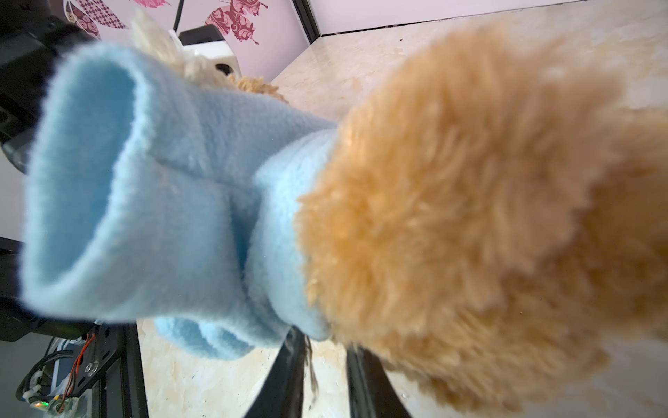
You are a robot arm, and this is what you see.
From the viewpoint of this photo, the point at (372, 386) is 2.4 inches away.
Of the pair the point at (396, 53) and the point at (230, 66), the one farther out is the point at (396, 53).
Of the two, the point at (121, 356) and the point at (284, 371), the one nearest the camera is the point at (284, 371).
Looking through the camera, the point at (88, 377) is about 11.4 inches away.
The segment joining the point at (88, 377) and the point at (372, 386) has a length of 16.4 inches.
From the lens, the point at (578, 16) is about 12.2 inches away.
